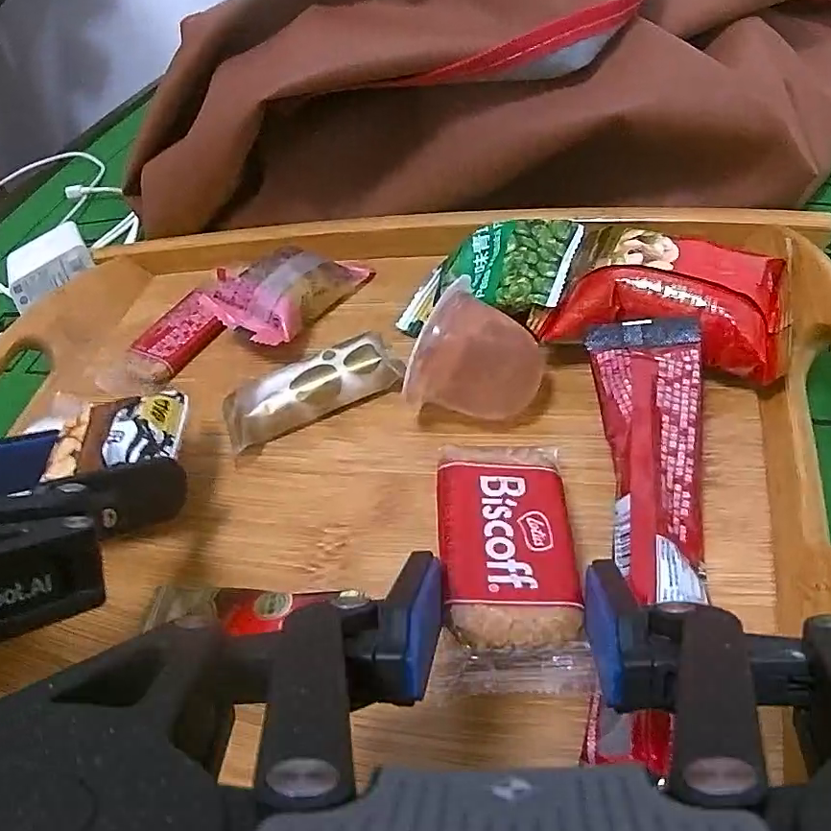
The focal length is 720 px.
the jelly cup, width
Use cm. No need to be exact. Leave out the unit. 4
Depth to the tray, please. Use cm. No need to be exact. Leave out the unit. 22
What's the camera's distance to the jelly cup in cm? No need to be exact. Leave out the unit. 23
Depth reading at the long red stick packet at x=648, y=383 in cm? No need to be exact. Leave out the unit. 21
